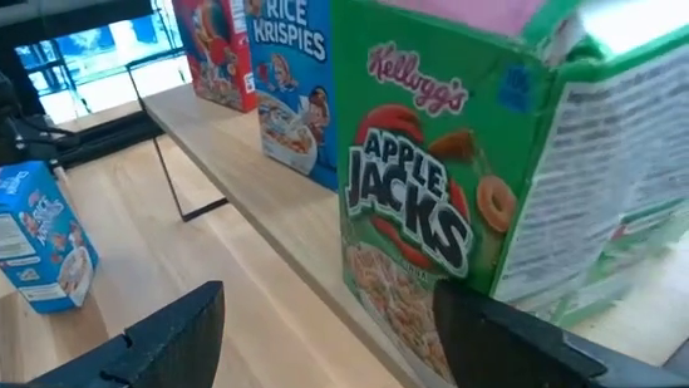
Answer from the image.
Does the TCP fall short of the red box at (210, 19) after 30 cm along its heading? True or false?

false

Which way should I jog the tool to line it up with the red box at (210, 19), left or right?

Left, that's it.

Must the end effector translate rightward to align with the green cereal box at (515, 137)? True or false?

true

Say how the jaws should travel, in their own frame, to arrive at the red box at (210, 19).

Move 7.5 cm to the left, 9.4 cm up and 23.9 cm forward.

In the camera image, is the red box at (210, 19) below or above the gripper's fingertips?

In the camera image, the red box at (210, 19) is above the gripper's fingertips.

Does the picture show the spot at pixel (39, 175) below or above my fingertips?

The spot at pixel (39, 175) appears above the fingertips in the picture.

